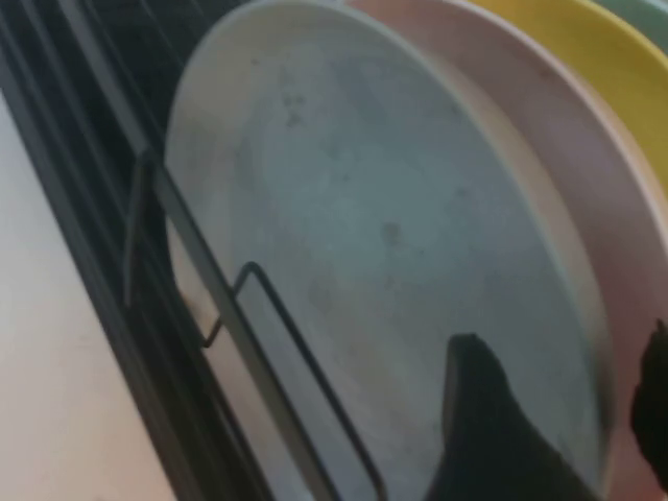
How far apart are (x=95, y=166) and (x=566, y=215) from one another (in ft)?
0.740

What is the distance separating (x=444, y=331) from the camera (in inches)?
6.37

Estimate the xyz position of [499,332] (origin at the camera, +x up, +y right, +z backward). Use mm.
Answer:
(-17, 40, -147)

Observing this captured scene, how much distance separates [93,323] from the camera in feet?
0.936

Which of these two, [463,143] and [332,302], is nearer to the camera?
[463,143]

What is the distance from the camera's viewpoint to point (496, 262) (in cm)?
14.4

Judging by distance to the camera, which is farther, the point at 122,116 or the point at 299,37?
the point at 122,116

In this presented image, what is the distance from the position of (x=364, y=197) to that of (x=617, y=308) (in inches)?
2.82

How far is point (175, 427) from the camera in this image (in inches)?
9.79

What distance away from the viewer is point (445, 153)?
0.486 feet

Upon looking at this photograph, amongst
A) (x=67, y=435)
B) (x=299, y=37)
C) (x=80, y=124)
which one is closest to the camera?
(x=299, y=37)

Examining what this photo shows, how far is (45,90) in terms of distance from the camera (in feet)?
0.997

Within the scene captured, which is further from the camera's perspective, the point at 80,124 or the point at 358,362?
the point at 80,124

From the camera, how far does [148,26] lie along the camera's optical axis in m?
0.351

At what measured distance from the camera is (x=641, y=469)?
126 millimetres

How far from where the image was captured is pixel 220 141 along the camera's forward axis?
8.36 inches

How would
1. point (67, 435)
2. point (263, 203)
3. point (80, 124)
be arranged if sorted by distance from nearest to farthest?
point (263, 203), point (67, 435), point (80, 124)

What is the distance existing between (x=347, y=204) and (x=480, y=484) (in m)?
0.120

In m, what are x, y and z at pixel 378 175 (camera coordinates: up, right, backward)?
(0.022, 0.014, -0.168)

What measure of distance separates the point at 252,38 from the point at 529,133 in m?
0.080

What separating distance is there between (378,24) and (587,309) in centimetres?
6.9

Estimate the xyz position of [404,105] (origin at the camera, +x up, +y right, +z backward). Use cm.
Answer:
(3.6, 1.9, -15.1)

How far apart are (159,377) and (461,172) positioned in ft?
0.529
